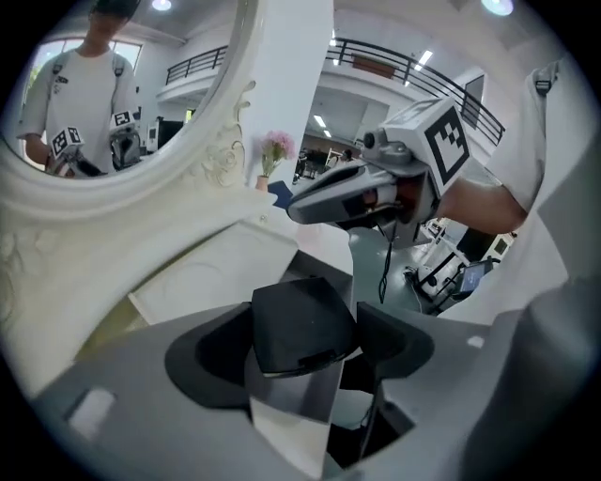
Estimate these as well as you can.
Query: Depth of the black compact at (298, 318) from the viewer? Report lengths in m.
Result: 0.09 m
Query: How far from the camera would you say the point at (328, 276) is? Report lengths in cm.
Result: 29 cm
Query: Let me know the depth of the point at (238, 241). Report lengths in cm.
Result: 24 cm
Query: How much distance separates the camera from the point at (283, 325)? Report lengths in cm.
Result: 9 cm
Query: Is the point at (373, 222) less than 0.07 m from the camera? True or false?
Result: false
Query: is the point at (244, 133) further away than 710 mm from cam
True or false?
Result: false
